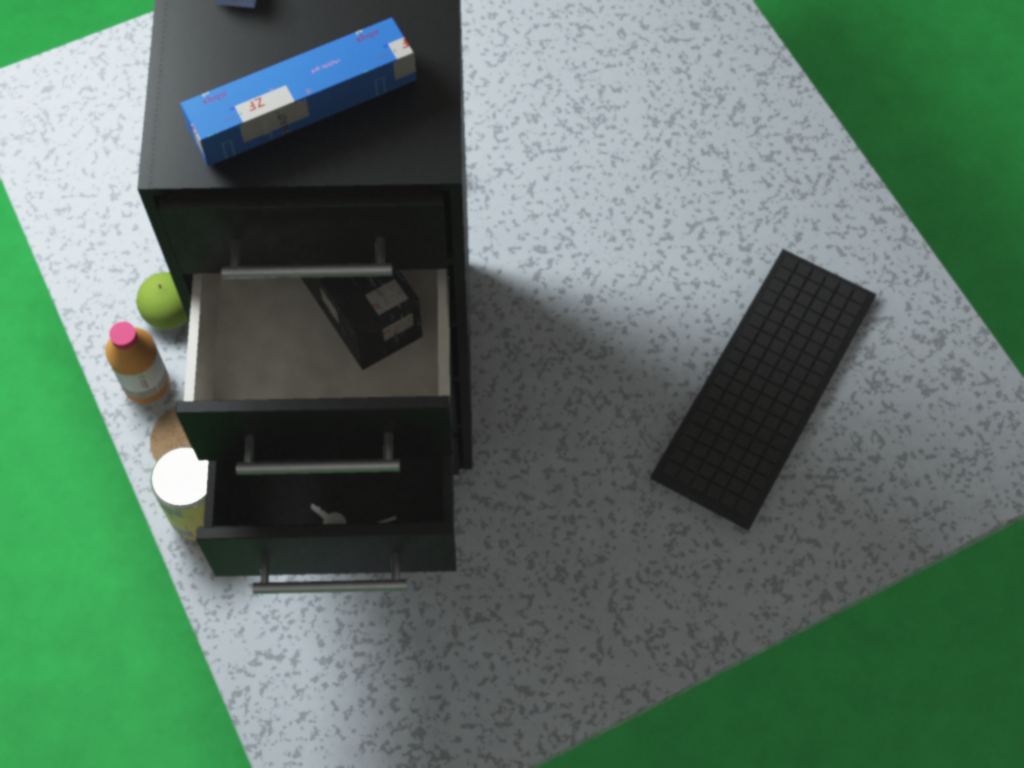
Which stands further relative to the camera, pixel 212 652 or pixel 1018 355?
pixel 1018 355

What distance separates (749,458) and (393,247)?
25.52 inches

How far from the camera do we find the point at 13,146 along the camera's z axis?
1.985 meters

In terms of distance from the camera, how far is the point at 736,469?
1783 mm

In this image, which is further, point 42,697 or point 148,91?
point 42,697

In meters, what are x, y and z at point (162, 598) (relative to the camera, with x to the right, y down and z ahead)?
(-0.544, 0.334, 2.358)

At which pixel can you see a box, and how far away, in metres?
(299, 91), 1.230 metres

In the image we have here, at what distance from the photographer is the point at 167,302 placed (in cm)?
181.8

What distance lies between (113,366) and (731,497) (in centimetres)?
73.2

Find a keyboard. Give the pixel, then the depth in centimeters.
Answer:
(763,389), 182.8 centimeters

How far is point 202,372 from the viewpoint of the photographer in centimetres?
136.8

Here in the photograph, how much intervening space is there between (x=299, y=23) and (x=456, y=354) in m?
0.410

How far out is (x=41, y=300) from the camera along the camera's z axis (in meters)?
2.582

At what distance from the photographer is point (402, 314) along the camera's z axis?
138.3cm

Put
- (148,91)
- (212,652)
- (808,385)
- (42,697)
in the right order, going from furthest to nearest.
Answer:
1. (42,697)
2. (808,385)
3. (212,652)
4. (148,91)

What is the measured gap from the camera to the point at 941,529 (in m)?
1.768

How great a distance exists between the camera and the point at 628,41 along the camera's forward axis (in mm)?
2068

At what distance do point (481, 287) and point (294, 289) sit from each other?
46.8 cm

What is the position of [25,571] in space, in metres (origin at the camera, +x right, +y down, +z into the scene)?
(-0.763, 0.294, 2.375)
